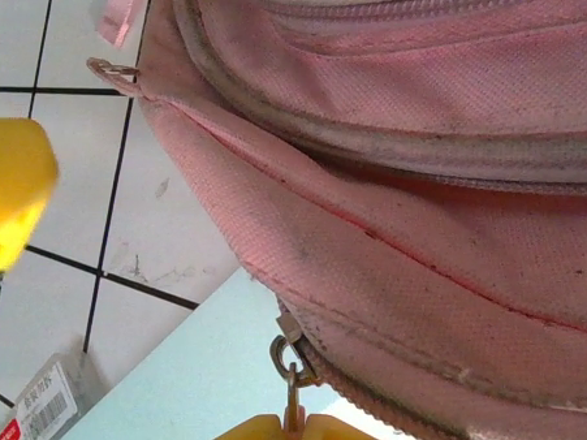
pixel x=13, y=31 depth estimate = 36.0 cm
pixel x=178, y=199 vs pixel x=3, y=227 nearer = pixel x=3, y=227
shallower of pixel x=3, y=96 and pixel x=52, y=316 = pixel x=52, y=316
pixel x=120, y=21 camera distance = 29.5 cm
